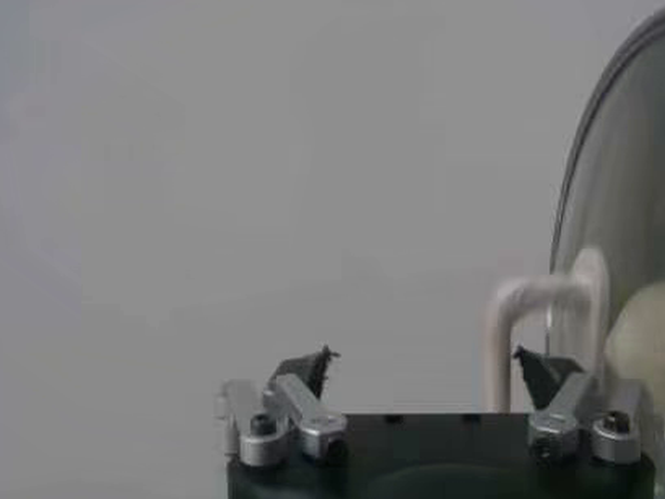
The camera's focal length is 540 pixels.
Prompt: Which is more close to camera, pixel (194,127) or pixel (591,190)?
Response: pixel (591,190)

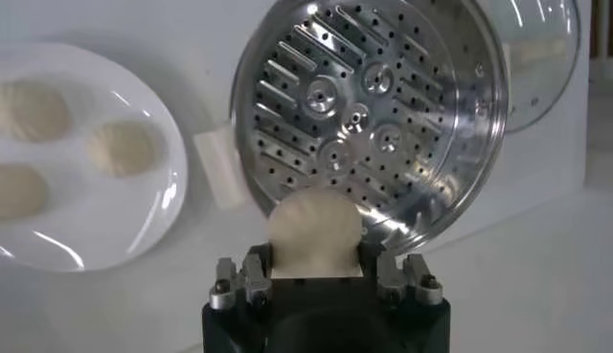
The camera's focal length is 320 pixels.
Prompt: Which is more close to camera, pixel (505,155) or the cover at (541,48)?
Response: the cover at (541,48)

